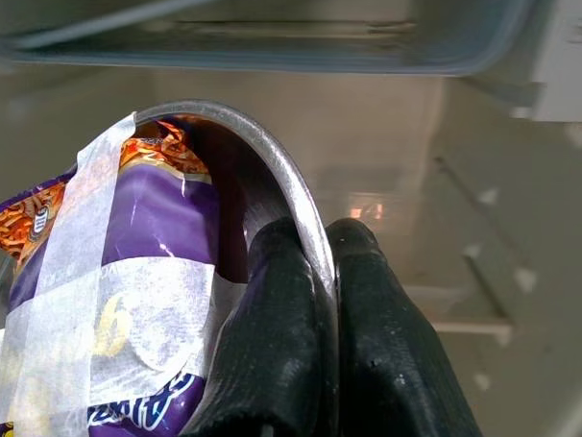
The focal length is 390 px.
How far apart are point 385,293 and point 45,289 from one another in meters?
0.095

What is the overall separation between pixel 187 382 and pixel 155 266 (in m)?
0.029

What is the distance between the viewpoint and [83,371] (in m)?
0.092

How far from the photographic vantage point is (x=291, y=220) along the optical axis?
0.091 meters

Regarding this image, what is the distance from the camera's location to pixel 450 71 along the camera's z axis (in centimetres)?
24.3

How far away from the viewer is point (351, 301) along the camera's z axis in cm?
6.6

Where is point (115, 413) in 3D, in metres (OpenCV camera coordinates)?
(-0.039, 0.043, 0.087)

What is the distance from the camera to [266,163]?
100 mm

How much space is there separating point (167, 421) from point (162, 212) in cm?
5.1

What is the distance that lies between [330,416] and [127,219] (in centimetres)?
7.1

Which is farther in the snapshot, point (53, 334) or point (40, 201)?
point (40, 201)

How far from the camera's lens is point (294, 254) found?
0.247 feet

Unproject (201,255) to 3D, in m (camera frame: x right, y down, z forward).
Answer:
(-0.024, 0.010, 0.107)

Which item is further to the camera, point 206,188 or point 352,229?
point 206,188

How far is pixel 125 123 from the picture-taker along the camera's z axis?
13.0 cm

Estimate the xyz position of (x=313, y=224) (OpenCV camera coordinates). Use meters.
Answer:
(0.005, 0.001, 0.079)

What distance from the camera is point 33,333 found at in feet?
0.340

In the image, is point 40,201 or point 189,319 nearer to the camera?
point 189,319

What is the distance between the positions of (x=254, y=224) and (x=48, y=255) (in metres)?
0.062

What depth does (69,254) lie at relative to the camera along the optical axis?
0.360 ft

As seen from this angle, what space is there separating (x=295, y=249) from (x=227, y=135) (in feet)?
0.182
